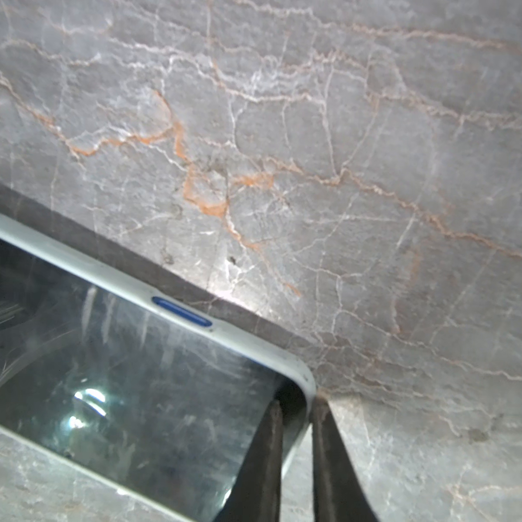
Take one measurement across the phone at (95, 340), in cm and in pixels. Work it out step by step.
Physical span ≈ 7.3 cm
Edge pixels: (43, 450), (127, 275)
Span in the image = sqrt((127 - 43)^2 + (450 - 275)^2) = 194 px
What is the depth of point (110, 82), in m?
0.093
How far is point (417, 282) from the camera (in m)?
0.092
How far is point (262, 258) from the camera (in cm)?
9.7
